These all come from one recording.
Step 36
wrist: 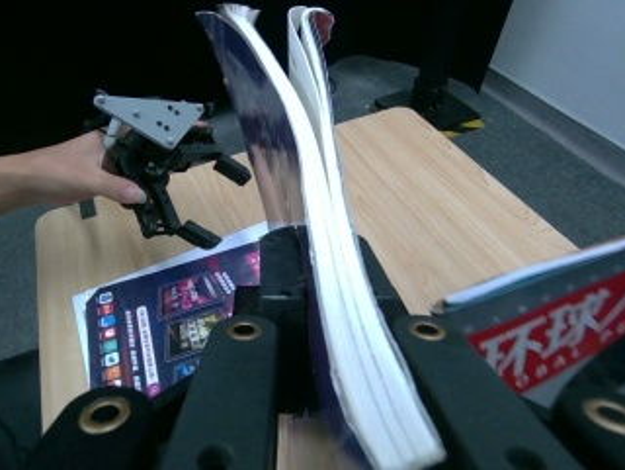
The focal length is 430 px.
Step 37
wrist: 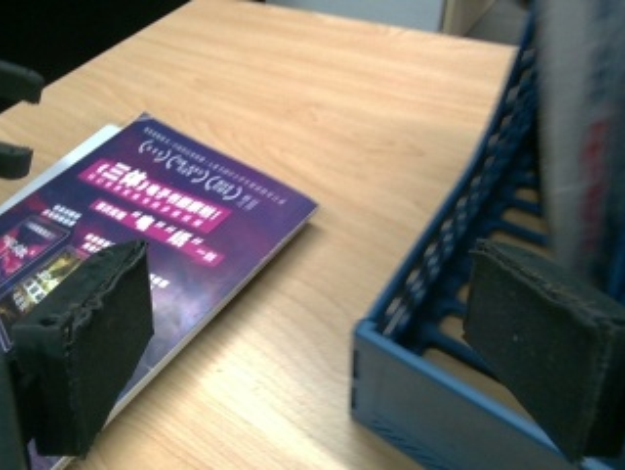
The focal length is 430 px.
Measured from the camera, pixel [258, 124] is 387 mm away.
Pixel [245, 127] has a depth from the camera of 384 mm.
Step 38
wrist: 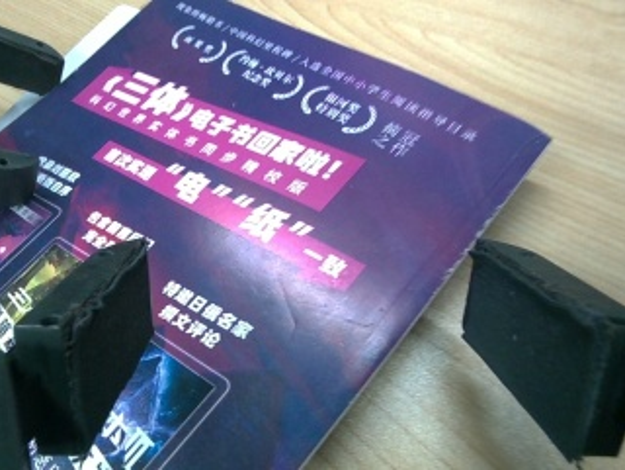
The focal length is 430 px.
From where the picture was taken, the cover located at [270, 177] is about 141 mm away.
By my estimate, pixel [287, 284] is 123 mm from the camera.
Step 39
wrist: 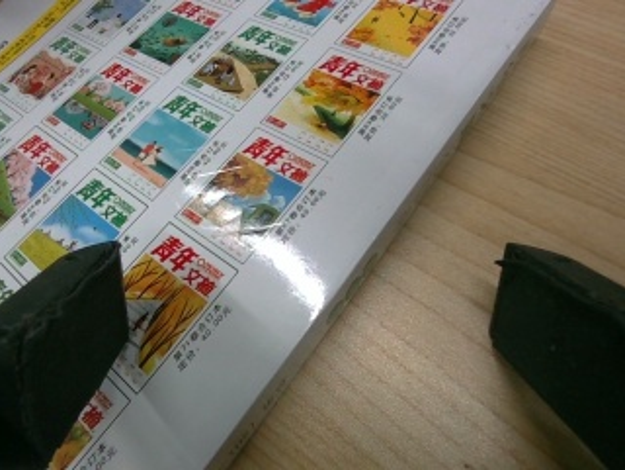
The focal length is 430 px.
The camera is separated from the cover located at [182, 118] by 124 mm.
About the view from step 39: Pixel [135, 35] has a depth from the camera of 146 mm.
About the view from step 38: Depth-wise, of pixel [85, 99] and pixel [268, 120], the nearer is pixel [268, 120].
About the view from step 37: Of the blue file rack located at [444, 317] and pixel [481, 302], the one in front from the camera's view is pixel [481, 302].
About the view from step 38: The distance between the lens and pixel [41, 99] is 181 mm.
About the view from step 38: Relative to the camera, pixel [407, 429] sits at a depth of 126 mm.
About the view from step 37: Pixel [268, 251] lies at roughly 255 mm from the camera.
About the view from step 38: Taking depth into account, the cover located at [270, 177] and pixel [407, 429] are 88 mm apart.
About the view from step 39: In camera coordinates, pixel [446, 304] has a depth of 108 mm.
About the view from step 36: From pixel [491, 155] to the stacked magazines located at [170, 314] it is 1455 mm.
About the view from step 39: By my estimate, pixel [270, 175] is 111 mm from the camera.
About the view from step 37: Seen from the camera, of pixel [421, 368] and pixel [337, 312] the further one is pixel [337, 312].
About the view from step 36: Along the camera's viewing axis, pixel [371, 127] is 679 mm out.
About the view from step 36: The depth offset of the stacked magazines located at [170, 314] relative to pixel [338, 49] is -1428 mm.
